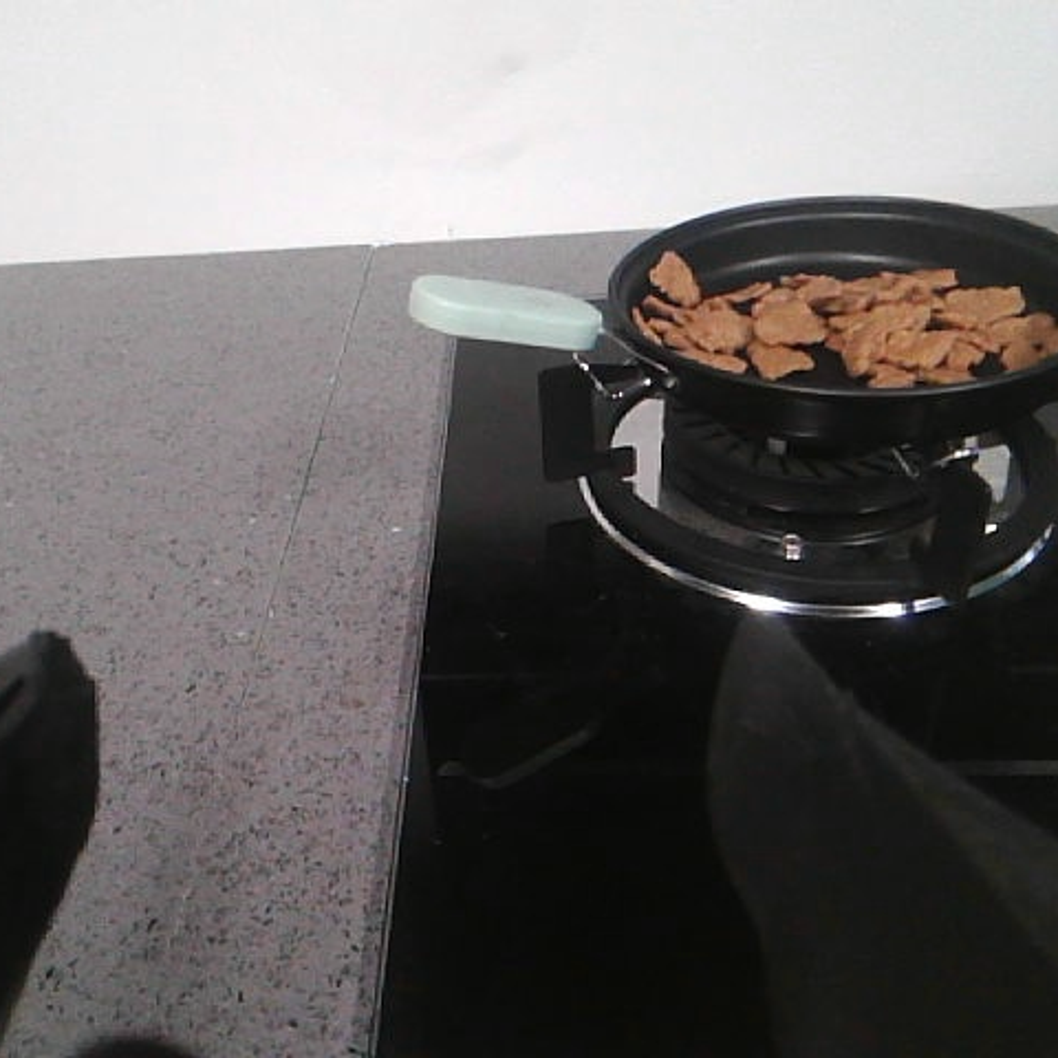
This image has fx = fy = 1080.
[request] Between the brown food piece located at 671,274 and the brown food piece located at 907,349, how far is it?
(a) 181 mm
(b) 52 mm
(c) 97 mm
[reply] (c) 97 mm
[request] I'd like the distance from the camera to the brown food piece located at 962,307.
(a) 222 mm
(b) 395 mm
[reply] (b) 395 mm
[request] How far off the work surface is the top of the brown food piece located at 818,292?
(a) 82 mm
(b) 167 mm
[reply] (a) 82 mm
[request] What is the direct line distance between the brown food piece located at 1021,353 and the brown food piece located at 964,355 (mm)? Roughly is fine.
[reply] 19 mm
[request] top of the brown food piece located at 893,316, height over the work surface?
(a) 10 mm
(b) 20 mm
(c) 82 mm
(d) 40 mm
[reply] (c) 82 mm
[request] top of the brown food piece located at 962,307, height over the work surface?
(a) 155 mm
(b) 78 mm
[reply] (b) 78 mm
